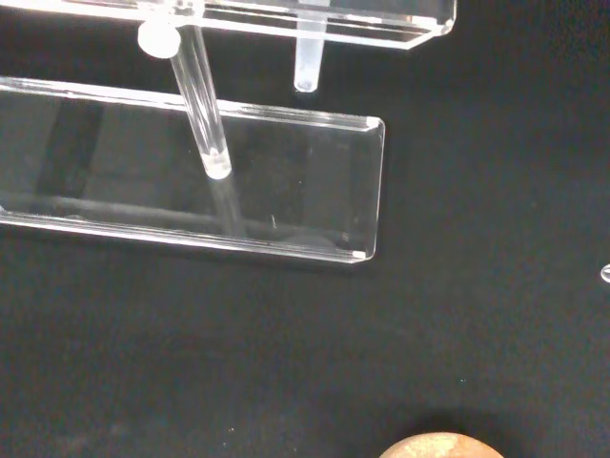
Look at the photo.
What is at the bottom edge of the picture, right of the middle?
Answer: A rounded, light-brown object
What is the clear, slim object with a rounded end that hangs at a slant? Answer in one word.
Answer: Tube
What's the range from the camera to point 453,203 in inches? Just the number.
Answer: 14.0
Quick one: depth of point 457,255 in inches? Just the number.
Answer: 13.5
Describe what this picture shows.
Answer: Two slim tubes, one clear and one cloudy white, hang from a clear plastic rack above a dark surface, with part of a rounded light-brown object at the bottom edge.
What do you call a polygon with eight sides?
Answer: An octagon
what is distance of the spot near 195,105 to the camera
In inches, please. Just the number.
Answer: 11.1
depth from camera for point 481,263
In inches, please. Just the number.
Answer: 13.4
